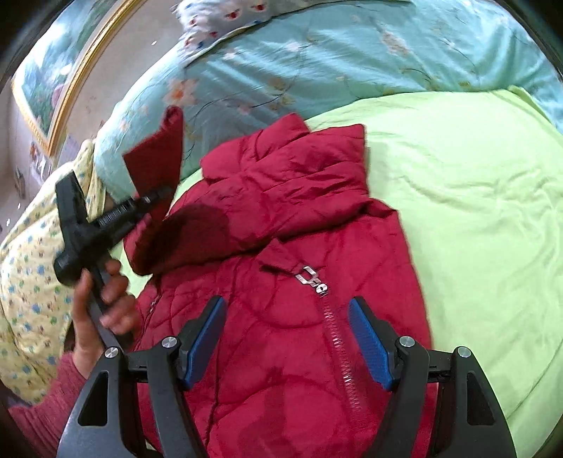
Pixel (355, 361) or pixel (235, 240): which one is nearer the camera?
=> pixel (355, 361)
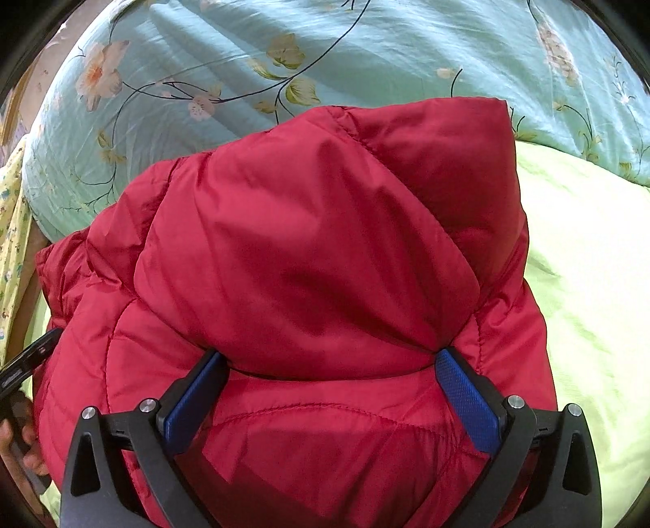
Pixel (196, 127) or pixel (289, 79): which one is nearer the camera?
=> pixel (289, 79)
